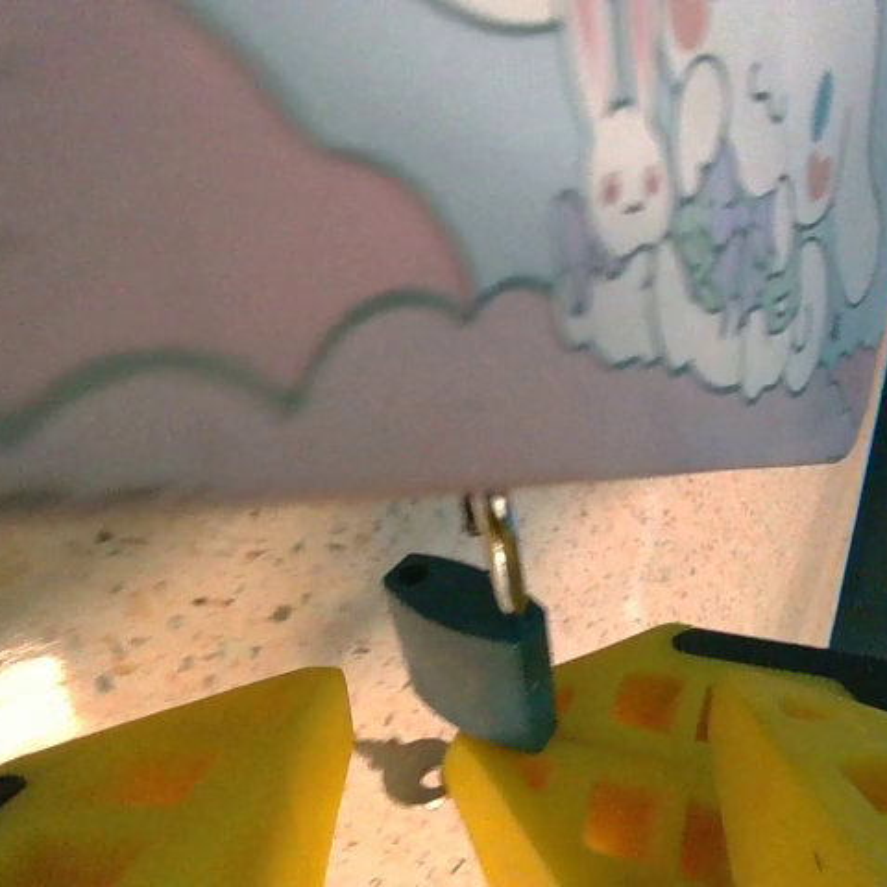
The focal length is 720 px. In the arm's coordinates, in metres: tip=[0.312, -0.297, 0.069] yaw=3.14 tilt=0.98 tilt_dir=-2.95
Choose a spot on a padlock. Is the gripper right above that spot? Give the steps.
Padlock: pixel (473, 647)
Where the gripper would land: (485, 686)
Offset right in the image ~ -0.001 m
Offset up in the image ~ 0.007 m
Image right, in the arm's axes = (cos(yaw), sin(yaw)) = (cos(3.14), sin(3.14)) = (-1.000, 0.002)
Image up, in the arm's axes = (-sin(yaw), cos(yaw)) = (-0.002, -1.000)
Move = offset right * image right + offset up * image up = -0.001 * (-1.000, 0.002) + 0.007 * (-0.002, -1.000) = (0.001, -0.007) m
New position = tip + move = (0.312, -0.297) + (0.001, -0.007) = (0.313, -0.304) m
Length of the move = sqrt(0.001**2 + (-0.007)**2) = 0.007 m
Lined up (within 0.02 m)? 0.007 < 0.02, so yes
